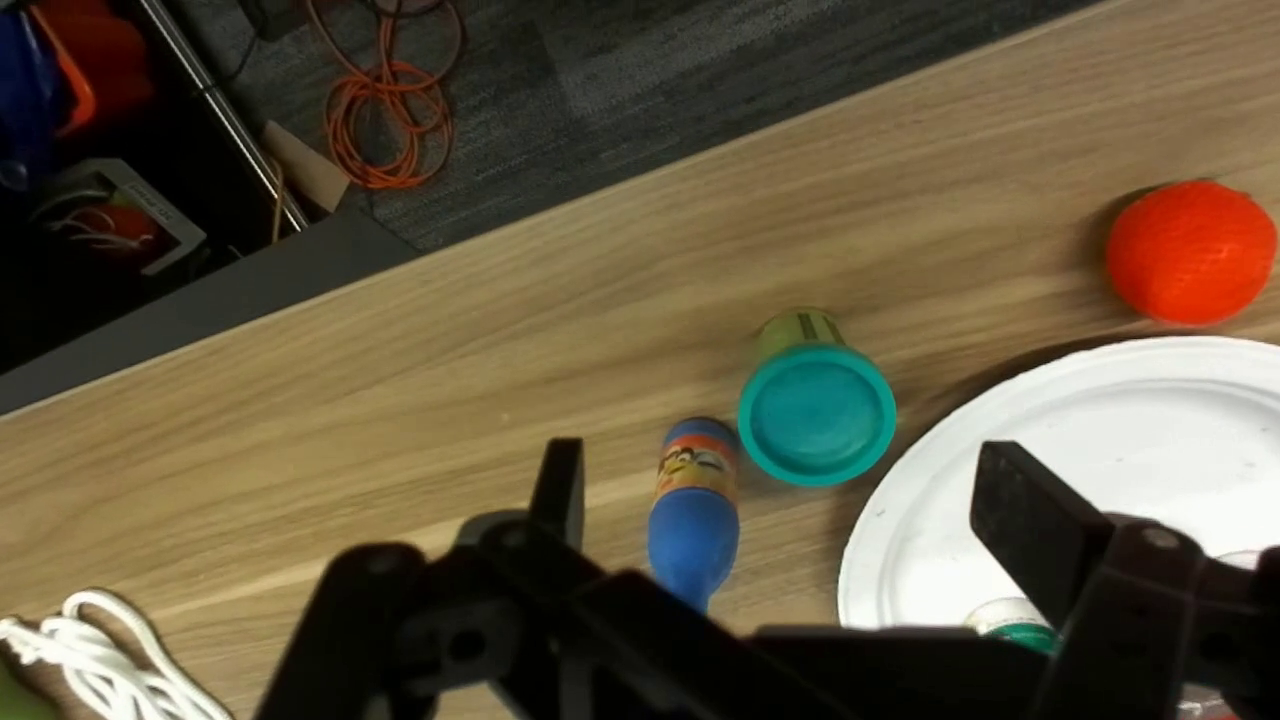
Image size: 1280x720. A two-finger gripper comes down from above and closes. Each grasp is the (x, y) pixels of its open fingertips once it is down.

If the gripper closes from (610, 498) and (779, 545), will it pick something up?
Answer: Yes

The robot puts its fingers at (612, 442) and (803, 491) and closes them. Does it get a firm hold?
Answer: No

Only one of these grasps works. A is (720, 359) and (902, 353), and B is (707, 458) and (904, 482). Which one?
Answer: A

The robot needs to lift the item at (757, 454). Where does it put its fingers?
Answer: [[712, 396], [913, 365]]

